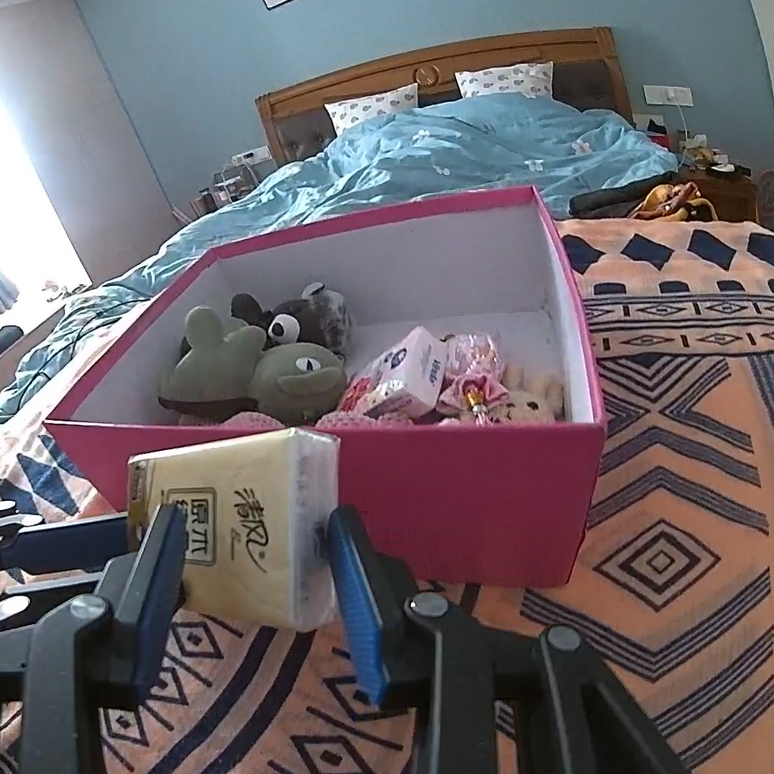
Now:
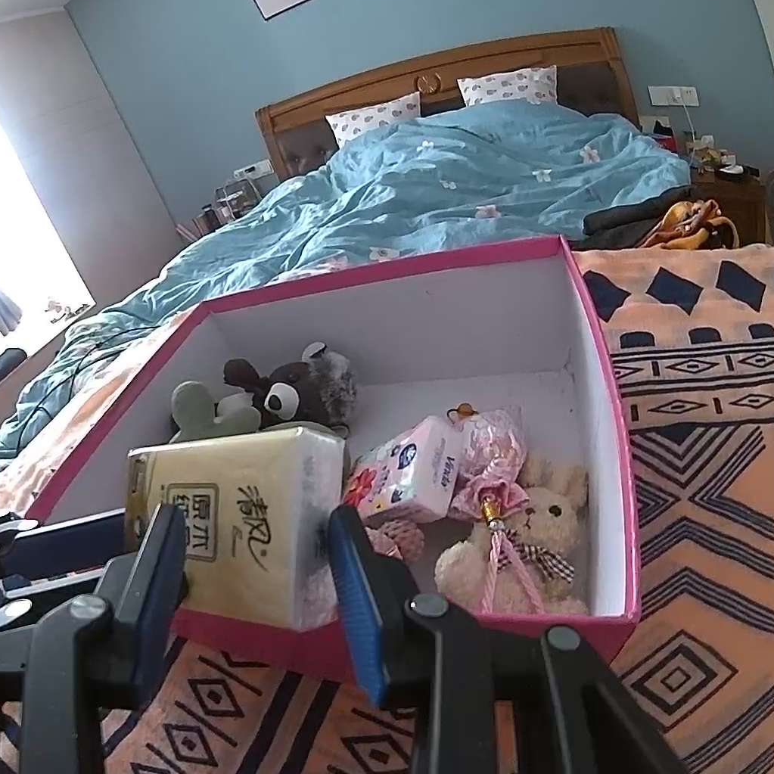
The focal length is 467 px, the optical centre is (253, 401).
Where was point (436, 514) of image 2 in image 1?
[426, 405]
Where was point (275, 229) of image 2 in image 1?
[273, 211]
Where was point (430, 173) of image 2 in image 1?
[425, 159]
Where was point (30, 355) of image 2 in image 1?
[27, 332]
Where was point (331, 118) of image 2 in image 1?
[329, 106]
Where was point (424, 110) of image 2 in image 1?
[421, 101]
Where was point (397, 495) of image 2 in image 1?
[390, 388]
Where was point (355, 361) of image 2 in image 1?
[350, 300]
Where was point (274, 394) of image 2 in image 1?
[277, 322]
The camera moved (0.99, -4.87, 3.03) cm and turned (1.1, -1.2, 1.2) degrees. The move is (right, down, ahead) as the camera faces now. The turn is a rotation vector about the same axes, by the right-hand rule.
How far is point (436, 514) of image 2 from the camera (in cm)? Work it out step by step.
In image 1: (426, 405)
Lens distortion: too large to triangulate
Estimated depth ≈ 20.4 cm
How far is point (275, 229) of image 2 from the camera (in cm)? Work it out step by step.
In image 1: (273, 211)
Lens distortion: too large to triangulate
Estimated depth ≈ 150.6 cm
